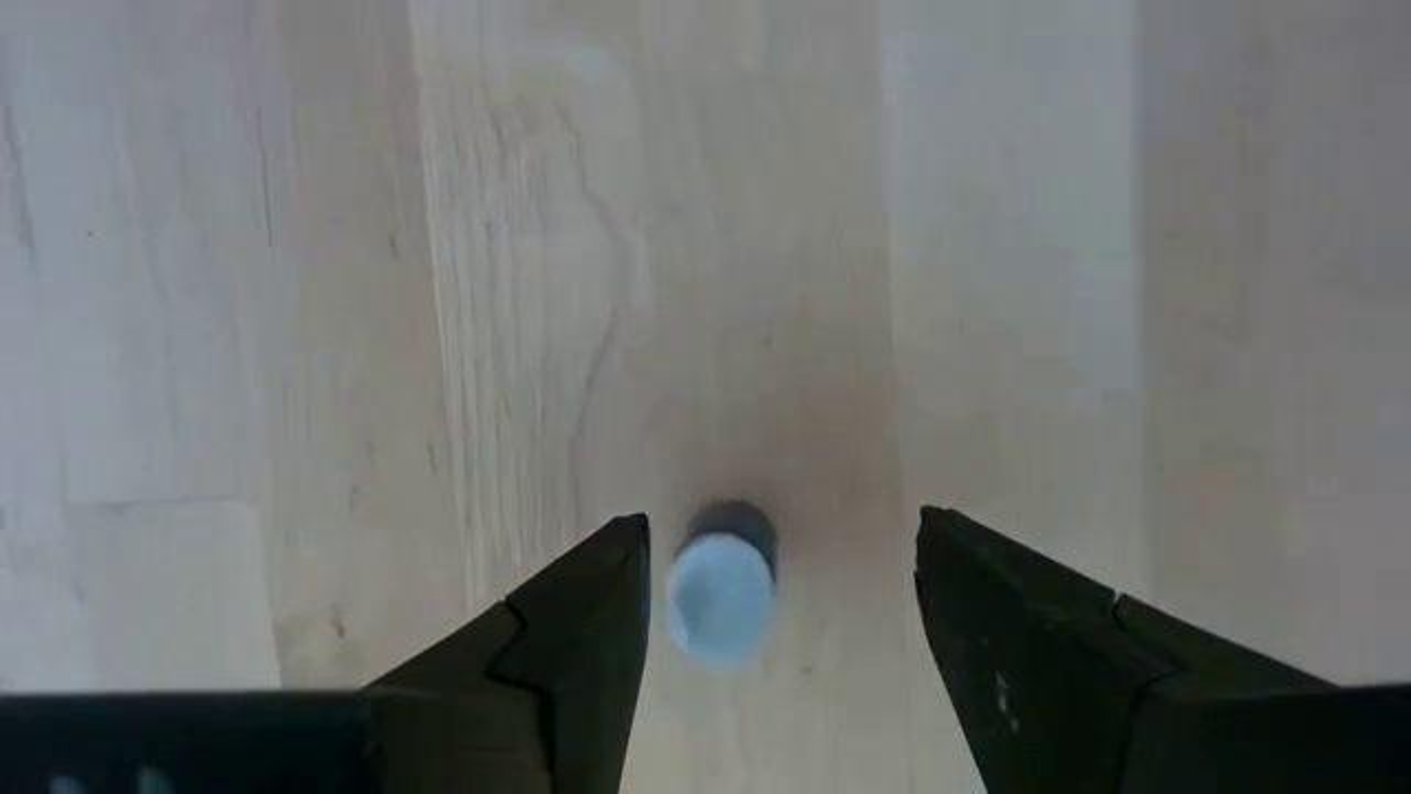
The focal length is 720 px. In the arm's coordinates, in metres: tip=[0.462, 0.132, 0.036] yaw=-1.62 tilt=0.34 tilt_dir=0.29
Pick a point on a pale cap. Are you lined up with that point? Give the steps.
Pale cap: at (722, 594)
Spot straight below the gripper: (781, 501)
Offset right in the picture: about -0.009 m
Offset up in the picture: about -0.009 m
Picture right, in the arm's axes = (cos(yaw), sin(yaw)) = (cos(-1.62), sin(-1.62)) = (-0.049, -0.999)
Picture up, in the arm's axes = (-sin(yaw), cos(yaw)) = (0.999, -0.049)
Move = offset right * picture right + offset up * picture up = -0.009 * (-0.049, -0.999) + (-0.009) * (0.999, -0.049) = (-0.009, 0.009) m
Goal = tip + move = (0.462, 0.132) + (-0.009, 0.009) = (0.453, 0.141) m
Length of the move = sqrt((-0.009)^2 + 0.009^2) = 0.013 m
Lined up (within 0.02 m)? 0.013 < 0.02, so yes
